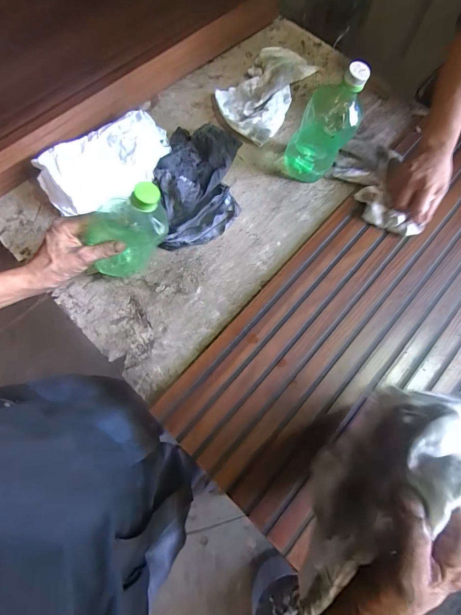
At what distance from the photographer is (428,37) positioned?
99.8 cm

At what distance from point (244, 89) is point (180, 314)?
48.0 centimetres

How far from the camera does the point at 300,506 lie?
0.433 metres

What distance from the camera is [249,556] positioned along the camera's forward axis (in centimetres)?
112.2

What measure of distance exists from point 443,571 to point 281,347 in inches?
11.46

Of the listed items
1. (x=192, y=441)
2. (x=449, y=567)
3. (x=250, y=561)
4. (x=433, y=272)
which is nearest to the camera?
(x=449, y=567)

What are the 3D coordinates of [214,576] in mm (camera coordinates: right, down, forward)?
(-50, 871, 1114)

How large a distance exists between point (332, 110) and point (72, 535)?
0.570 m

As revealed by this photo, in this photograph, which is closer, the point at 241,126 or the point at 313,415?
the point at 313,415

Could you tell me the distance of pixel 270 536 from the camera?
0.429 m

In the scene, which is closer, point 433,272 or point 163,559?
point 163,559

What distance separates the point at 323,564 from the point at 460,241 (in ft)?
1.685

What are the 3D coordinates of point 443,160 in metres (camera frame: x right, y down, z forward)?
(0.335, -0.232, 0.475)

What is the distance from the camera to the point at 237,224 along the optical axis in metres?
0.562

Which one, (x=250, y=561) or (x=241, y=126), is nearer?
(x=241, y=126)

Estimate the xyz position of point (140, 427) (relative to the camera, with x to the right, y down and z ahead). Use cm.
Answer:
(-14.0, 18.5, 52.2)

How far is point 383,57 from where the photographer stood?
1.164 meters

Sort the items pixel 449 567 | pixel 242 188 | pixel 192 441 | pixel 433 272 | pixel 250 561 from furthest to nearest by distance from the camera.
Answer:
pixel 250 561 → pixel 242 188 → pixel 433 272 → pixel 192 441 → pixel 449 567

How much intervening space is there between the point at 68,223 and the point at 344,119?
40.6 cm

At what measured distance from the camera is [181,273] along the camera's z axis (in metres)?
0.539

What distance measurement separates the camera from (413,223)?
51.5cm

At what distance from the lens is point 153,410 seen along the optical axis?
0.474m

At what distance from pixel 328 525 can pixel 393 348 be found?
264 mm
